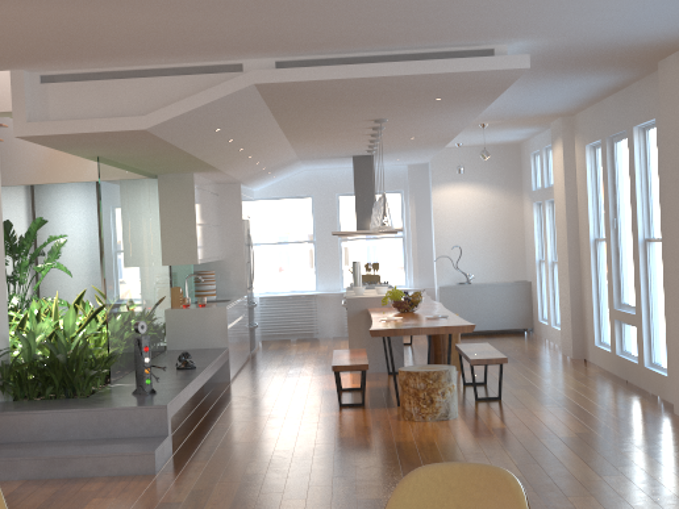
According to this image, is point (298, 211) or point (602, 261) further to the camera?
point (298, 211)

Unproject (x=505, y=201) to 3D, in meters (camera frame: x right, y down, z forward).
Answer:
(2.41, -0.76, 17.02)

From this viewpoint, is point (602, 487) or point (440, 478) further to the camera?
point (602, 487)

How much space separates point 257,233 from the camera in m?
17.7

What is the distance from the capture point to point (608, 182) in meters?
11.5

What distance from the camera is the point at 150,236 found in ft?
39.1

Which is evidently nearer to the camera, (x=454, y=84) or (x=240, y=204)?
(x=454, y=84)

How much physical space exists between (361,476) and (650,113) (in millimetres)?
4384

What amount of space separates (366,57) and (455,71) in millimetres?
616

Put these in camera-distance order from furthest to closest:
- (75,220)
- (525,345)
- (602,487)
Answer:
(525,345)
(75,220)
(602,487)

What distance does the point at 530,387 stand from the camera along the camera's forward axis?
11.0 meters

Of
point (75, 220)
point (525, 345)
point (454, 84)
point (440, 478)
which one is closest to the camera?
point (440, 478)

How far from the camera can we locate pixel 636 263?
34.7 ft

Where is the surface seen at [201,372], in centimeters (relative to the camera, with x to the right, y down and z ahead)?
(-120, 104, 1017)

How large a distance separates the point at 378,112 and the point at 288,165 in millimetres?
5460

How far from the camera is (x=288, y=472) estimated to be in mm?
7457

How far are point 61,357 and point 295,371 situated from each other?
4.78 meters

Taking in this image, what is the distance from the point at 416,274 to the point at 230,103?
9.73m

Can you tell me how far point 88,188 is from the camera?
43.2 ft

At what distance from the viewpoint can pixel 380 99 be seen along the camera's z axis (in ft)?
29.3

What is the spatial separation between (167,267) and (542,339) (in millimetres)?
5377

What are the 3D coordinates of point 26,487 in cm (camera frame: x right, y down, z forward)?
(-199, 149, 736)

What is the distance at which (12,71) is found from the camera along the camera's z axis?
7.65m
